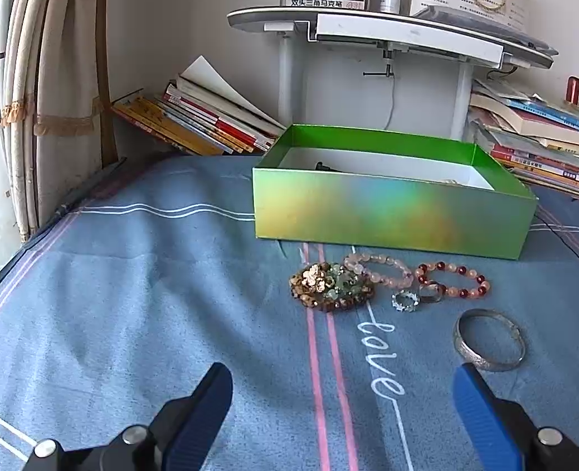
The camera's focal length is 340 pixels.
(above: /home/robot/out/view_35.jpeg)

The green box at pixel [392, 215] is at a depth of 30.3 cm.
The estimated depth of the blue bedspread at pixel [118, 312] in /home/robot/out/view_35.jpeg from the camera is 24.9 cm.
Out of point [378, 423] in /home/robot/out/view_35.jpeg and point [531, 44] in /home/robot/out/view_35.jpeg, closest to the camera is point [378, 423] in /home/robot/out/view_35.jpeg.
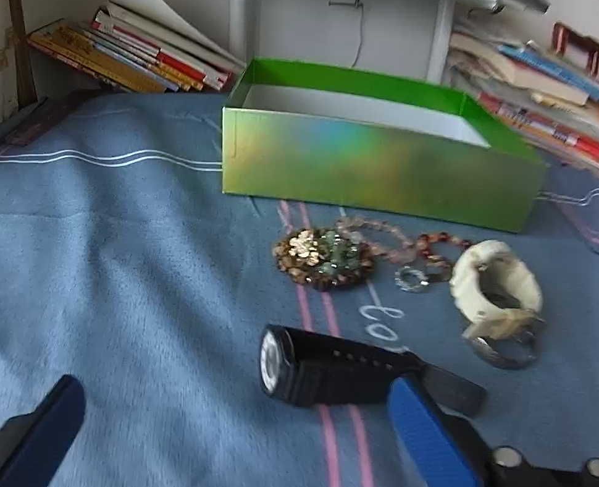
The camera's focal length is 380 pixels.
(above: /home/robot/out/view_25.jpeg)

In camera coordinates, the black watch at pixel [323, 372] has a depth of 15.2 cm.
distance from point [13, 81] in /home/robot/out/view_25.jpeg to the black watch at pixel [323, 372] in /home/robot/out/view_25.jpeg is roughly 49.2 cm
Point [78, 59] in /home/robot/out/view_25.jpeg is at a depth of 42.8 cm.
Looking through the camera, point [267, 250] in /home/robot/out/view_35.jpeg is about 32.3 cm away.
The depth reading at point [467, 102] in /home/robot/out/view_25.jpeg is 42.7 cm.
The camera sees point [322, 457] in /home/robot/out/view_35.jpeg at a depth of 14.8 cm.
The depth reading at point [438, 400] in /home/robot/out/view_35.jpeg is 17.4 cm.
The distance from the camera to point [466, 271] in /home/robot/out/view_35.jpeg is 28.7 cm.
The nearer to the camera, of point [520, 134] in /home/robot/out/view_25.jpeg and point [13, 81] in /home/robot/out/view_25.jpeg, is point [13, 81] in /home/robot/out/view_25.jpeg.
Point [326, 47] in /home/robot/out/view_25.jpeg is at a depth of 62.3 cm.
